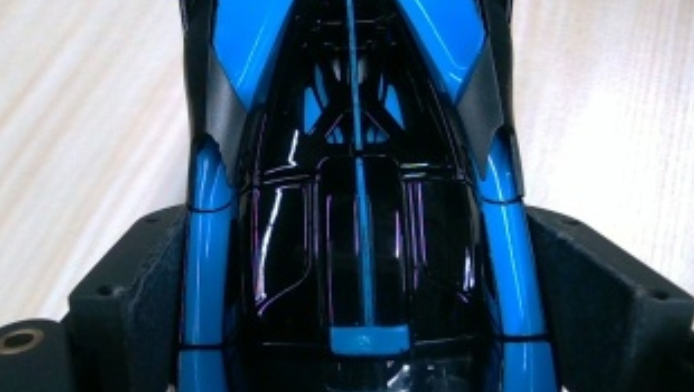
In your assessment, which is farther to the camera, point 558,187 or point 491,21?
point 558,187

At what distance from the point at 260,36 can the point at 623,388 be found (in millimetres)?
83

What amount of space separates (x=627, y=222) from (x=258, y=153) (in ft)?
0.391

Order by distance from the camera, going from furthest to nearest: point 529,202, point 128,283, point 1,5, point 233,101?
1. point 1,5
2. point 529,202
3. point 233,101
4. point 128,283

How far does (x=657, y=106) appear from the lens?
0.543 ft

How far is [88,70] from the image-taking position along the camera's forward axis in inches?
7.12

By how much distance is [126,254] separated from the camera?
73 mm

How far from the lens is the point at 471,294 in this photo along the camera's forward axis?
84 millimetres

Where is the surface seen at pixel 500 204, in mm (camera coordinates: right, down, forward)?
(27, 2, 87)

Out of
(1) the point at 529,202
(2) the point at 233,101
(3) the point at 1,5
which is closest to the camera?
(2) the point at 233,101

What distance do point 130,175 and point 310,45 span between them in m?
0.098

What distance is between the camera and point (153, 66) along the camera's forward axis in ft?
0.591

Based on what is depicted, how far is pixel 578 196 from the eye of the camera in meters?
0.155

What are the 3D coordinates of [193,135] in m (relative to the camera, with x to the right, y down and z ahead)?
(-0.029, -0.011, 0.090)

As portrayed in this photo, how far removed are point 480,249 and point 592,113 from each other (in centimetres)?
10.4

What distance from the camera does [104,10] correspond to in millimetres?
192

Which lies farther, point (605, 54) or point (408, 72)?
point (605, 54)

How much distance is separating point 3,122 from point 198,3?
0.128 meters

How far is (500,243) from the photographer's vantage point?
8.5 cm

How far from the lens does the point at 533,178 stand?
0.517 feet

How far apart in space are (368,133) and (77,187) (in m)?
0.122

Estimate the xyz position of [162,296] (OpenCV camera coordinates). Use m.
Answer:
(-0.029, 0.016, 0.073)

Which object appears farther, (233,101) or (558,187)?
(558,187)
